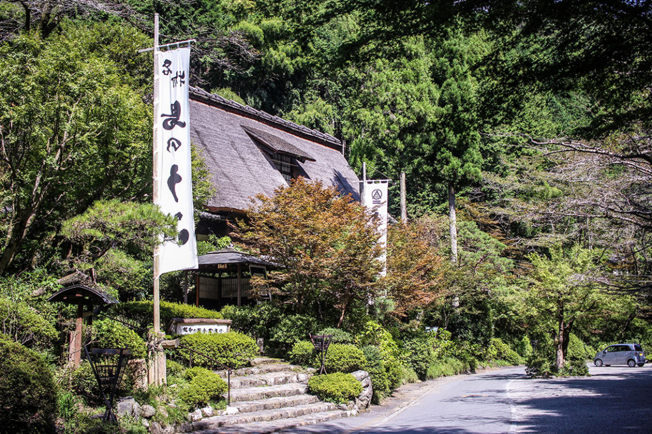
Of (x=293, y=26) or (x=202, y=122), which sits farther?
(x=202, y=122)

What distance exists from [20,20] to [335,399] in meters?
13.5

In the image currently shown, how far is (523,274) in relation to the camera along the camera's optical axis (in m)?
26.5

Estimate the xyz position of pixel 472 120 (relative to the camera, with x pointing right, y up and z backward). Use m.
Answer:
(1.72, 1.13, -6.52)

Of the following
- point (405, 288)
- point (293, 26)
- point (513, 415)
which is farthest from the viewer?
point (405, 288)

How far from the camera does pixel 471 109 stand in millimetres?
6582

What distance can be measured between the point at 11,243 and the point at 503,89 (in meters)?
8.05

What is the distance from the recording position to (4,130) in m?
10.2

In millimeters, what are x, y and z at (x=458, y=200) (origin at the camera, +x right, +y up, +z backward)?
(8368, 1049, -35156)

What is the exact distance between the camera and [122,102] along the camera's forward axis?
11.3 metres

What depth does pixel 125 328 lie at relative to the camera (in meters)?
11.0

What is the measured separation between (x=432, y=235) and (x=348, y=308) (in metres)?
13.7

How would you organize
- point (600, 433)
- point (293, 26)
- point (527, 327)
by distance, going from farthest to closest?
point (527, 327) > point (600, 433) > point (293, 26)

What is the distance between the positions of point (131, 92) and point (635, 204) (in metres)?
10.8

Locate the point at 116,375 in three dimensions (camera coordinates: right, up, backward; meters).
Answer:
(-3.17, -2.39, -8.41)

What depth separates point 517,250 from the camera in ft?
110

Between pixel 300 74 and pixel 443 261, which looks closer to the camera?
pixel 443 261

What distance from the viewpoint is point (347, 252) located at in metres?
15.7

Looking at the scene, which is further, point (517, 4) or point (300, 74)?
point (300, 74)

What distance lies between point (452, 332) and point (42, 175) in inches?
921

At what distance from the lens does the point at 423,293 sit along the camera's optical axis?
19938 millimetres

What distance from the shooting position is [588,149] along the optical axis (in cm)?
859

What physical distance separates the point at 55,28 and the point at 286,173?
12.9 meters
